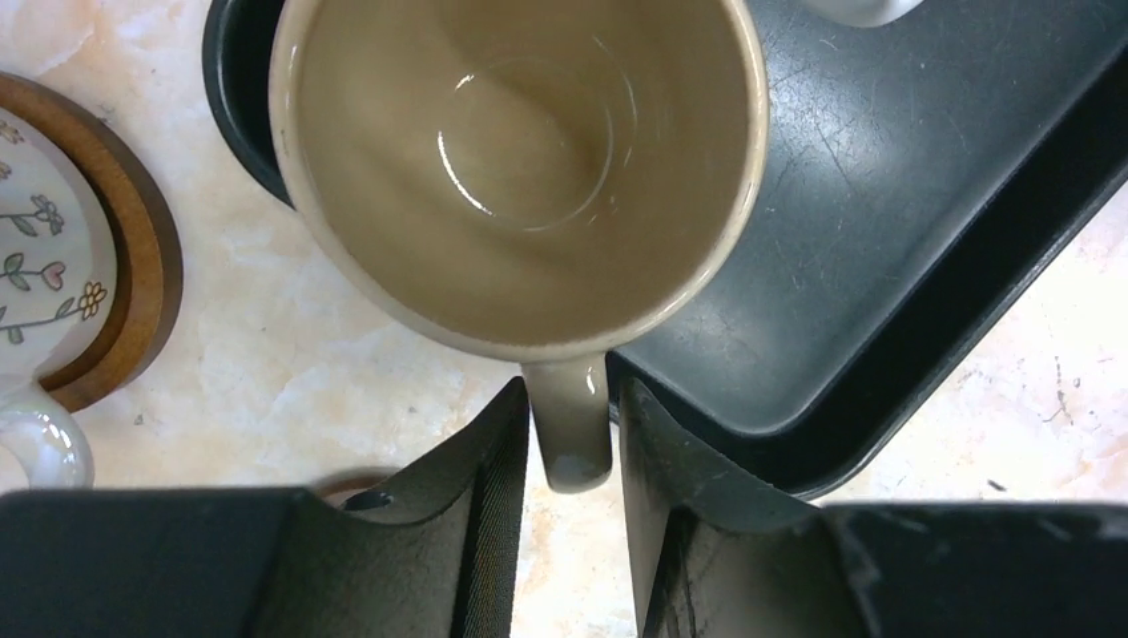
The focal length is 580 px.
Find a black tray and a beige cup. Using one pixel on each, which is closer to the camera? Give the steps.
Black tray: at (950, 152), depth ≈ 19.4 cm
Beige cup: at (523, 138), depth ≈ 15.9 cm
Comparison: 15.9 < 19.4
Closer: beige cup
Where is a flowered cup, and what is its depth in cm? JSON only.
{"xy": [56, 239], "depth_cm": 14.7}
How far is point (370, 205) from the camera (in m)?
0.116
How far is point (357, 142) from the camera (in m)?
0.114
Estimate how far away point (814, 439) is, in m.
0.209
